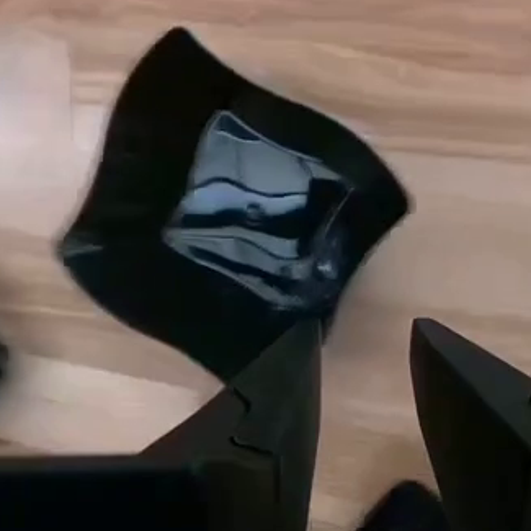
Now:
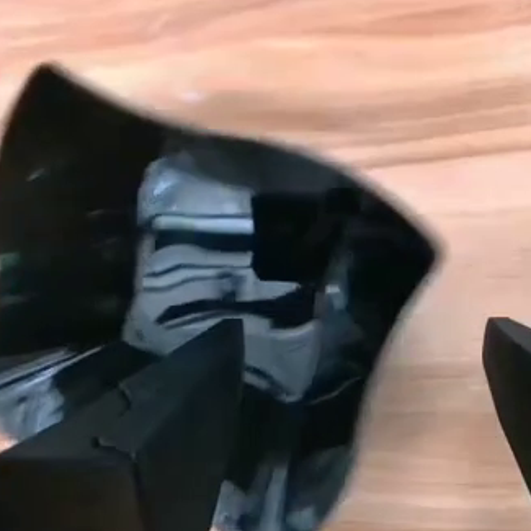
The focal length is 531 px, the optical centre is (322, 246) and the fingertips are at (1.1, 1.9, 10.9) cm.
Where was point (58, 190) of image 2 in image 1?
[156, 119]
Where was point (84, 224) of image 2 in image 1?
[162, 145]
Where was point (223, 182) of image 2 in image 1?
[268, 136]
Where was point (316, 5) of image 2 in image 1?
[366, 29]
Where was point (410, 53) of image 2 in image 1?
[421, 76]
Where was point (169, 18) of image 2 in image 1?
[257, 13]
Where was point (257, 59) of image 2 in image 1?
[314, 56]
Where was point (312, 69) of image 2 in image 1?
[351, 72]
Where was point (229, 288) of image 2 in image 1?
[256, 215]
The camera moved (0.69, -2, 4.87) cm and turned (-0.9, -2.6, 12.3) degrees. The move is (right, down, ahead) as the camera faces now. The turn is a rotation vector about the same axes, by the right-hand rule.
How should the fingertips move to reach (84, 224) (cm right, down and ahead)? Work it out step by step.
In image 1: (162, 145)
Lens distortion: small
Corrected for the turn = (162, 145) rotated by (0.9, 2.6, -12.3) degrees = (169, 171)
Parallax in x = 169 - 84 = 85 px
Pixels from centre = 169 - 322 = -153 px
Depth = (focal length * move right - pixels from centre * move ahead) / parallax = (531 * 0.69 - (-153) * 4.87) / 85 = (366.39 - (-745.11)) / 85 = 1111.5 / 85 = 13.1 cm
Right of the camera = (x - centre x) * depth / focal length = (84 - 322) * 13.1 / 531 = -5.9 cm
Down from the camera = (y - centre y) * depth / focal length = (224 - 246) * 13.1 / 531 = -0.5 cm
From the fingertips = (right, down, depth) - fingertips = (-5.9, -0.5, 13.1) - (1.1, 1.9, 10.9) = (-7.0, -2.4, 2.2) cm
Would the fingertips close on that exact spot? no
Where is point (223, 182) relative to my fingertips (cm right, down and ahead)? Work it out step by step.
In image 1: (268, 136)
Lens distortion: small
Corrected for the turn = (268, 136) rotated by (0.9, 2.6, -12.3) degrees = (269, 139)
Parallax in x = 269 - 223 = 46 px
Pixels from centre = 269 - 322 = -53 px
Depth = (focal length * move right - pixels from centre * move ahead) / parallax = (531 * 0.69 - (-53) * 4.87) / 46 = (366.39 - (-258.11)) / 46 = 624.5 / 46 = 13.6 cm
Right of the camera = (x - centre x) * depth / focal length = (223 - 322) * 13.6 / 531 = -2.5 cm
Down from the camera = (y - centre y) * depth / focal length = (182 - 246) * 13.6 / 531 = -1.6 cm
From the fingertips = (right, down, depth) - fingertips = (-2.5, -1.6, 13.6) - (1.1, 1.9, 10.9) = (-3.6, -3.5, 2.7) cm
Would the fingertips close on that exact spot? no
